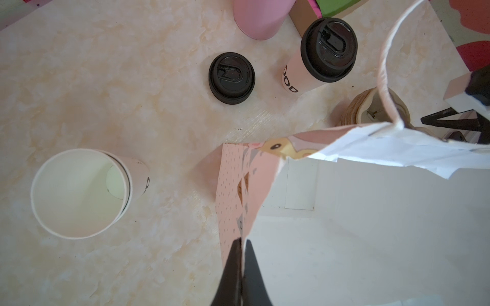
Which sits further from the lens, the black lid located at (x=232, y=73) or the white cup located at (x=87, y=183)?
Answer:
black lid
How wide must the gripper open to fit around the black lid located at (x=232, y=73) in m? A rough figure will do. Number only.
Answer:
0.09
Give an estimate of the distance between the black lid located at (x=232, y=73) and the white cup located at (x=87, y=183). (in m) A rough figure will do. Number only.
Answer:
0.27
